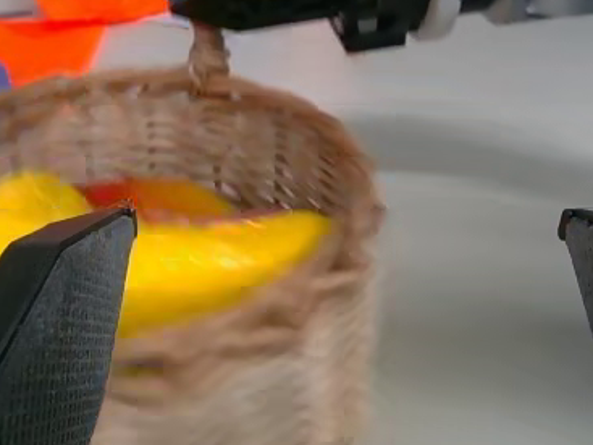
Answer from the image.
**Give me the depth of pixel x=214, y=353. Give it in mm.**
146 mm

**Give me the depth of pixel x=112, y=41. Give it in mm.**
579 mm

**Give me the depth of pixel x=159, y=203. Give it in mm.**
280 mm

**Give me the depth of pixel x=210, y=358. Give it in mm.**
146 mm

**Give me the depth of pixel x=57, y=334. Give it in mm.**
74 mm

